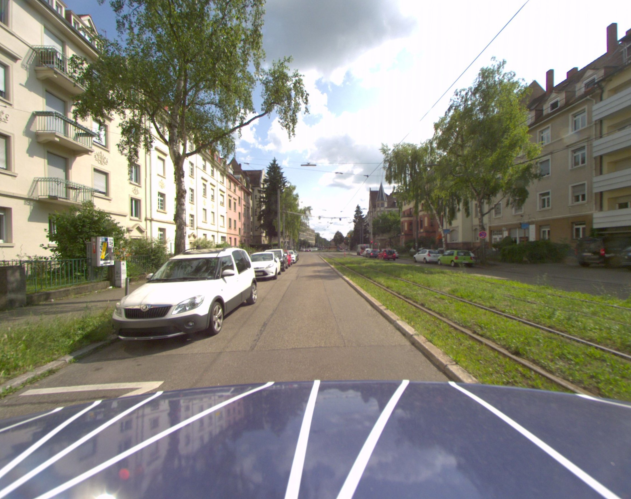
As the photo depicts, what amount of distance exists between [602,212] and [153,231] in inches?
1459

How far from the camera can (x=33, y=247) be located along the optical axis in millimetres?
12815

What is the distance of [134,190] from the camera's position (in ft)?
66.6

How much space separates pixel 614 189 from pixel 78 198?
118ft

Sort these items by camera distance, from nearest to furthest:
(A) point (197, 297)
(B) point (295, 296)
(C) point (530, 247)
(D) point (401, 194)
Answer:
(A) point (197, 297) < (B) point (295, 296) < (C) point (530, 247) < (D) point (401, 194)

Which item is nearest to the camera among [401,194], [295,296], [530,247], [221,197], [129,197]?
[295,296]

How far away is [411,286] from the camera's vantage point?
10256 mm

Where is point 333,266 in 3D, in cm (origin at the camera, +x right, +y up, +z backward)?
(144, -141, -2123)

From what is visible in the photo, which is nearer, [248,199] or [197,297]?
[197,297]

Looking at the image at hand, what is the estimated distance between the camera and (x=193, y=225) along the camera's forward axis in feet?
101

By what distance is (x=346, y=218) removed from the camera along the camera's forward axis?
44.7 m

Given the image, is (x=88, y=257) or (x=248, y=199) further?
(x=248, y=199)

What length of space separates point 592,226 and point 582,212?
154cm

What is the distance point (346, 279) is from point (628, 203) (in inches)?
940

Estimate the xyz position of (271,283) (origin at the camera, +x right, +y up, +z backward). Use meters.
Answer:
(-2.20, -1.68, -13.05)

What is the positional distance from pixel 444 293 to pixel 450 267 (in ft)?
51.5

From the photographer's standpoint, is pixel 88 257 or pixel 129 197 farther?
pixel 129 197

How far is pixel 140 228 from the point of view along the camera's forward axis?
2073 cm

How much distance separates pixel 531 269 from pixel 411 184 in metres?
13.3

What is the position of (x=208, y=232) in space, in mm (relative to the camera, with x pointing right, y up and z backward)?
(-14062, 2222, -34364)

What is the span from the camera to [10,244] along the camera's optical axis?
39.2 ft

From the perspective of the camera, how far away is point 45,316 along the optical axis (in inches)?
260

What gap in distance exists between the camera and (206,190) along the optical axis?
34147 mm
